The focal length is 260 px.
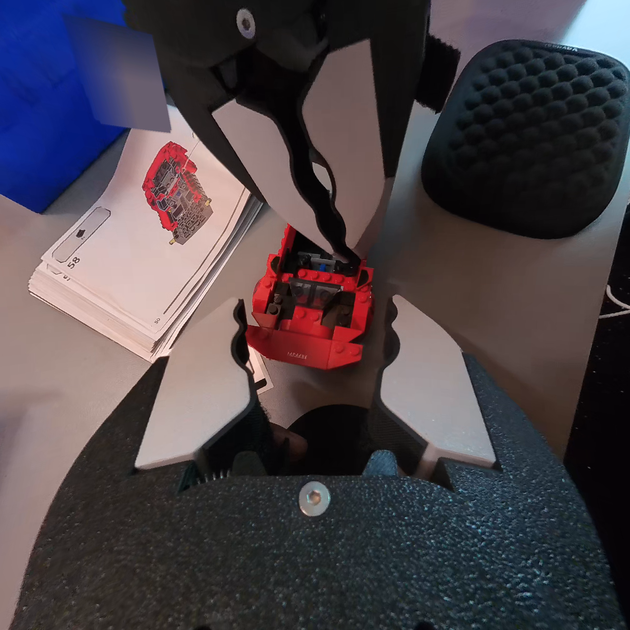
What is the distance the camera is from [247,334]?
5.62 inches

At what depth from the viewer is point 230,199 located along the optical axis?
19.8 cm

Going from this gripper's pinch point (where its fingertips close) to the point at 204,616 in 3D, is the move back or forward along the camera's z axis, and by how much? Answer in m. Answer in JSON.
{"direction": "back", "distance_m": 0.107}

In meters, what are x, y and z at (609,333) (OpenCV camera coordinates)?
(0.176, 0.011, 0.158)

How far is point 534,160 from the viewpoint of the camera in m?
0.18

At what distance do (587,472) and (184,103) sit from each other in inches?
9.90

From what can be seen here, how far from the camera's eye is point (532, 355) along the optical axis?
0.16 m

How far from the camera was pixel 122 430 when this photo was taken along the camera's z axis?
0.219 ft

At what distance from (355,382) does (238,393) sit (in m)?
0.10

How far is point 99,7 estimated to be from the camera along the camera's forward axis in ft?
0.63

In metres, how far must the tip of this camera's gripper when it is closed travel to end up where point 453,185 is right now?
0.13

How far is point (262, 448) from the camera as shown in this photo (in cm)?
11.2

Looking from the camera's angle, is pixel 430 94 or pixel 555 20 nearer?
pixel 430 94

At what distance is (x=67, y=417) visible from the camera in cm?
16.6

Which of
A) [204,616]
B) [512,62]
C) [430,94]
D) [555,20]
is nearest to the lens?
[204,616]

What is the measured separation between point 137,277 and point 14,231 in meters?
0.13

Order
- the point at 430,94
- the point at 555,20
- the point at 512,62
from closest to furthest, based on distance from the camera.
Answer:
1. the point at 430,94
2. the point at 512,62
3. the point at 555,20

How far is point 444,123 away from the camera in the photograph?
0.20 metres

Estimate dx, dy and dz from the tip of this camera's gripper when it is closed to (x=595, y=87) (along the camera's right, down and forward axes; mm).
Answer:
(211, -162, 54)

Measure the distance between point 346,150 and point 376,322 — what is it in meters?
0.10

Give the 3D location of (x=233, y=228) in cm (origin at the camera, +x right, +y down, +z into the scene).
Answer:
(-6.0, -6.4, 19.6)

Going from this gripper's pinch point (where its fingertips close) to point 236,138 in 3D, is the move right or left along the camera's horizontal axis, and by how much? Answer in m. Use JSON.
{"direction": "left", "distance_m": 0.032}

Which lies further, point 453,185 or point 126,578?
point 453,185

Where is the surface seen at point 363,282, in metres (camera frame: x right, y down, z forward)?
(0.028, -0.019, 0.153)

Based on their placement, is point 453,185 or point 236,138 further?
point 453,185

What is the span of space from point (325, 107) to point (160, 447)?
0.369ft

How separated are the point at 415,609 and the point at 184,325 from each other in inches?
7.14
